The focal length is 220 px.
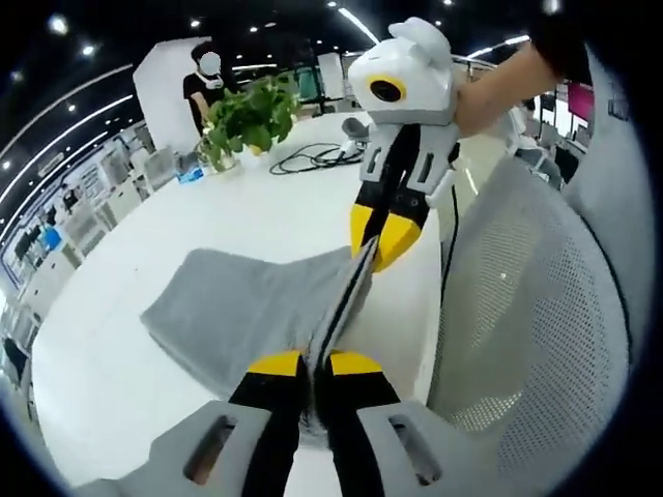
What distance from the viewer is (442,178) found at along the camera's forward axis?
0.136 meters

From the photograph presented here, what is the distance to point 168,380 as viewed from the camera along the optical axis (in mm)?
194

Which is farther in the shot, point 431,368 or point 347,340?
point 347,340

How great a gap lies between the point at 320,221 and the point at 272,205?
0.136m

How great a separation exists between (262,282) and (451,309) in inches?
9.67

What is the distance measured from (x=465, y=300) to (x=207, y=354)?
302mm

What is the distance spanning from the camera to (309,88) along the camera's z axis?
1.428m

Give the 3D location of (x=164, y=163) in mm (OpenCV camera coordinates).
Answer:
(-1966, -1096, 2017)

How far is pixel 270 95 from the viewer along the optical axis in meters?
0.547

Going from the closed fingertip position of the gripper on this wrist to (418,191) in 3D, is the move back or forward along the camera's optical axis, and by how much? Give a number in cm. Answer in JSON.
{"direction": "forward", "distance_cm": 2.2}

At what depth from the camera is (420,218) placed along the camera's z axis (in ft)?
0.483

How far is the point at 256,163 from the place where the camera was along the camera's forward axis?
0.720m

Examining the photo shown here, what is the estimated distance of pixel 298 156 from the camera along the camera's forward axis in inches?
27.43

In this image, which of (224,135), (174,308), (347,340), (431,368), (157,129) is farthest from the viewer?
(157,129)

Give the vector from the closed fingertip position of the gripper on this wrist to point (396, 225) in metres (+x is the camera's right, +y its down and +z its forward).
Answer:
(0.056, -0.070, 0.030)

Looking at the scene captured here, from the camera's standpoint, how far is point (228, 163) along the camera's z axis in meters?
0.709

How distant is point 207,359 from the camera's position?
0.213 meters

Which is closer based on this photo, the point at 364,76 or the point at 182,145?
the point at 364,76

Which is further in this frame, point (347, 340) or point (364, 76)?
point (347, 340)

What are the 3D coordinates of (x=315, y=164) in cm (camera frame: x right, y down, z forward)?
(-2.4, -25.6, 60.6)

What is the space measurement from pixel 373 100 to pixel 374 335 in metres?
0.225

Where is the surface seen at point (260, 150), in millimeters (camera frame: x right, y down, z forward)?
(-201, -323, 628)

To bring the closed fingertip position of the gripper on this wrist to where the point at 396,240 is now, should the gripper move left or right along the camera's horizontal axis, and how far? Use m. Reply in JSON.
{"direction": "right", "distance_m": 0.055}

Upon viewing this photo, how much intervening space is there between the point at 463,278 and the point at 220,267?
0.352 meters

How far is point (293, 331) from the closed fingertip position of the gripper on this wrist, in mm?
118

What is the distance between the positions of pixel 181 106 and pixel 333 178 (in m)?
3.083

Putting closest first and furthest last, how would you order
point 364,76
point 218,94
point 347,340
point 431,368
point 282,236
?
point 364,76
point 431,368
point 347,340
point 282,236
point 218,94
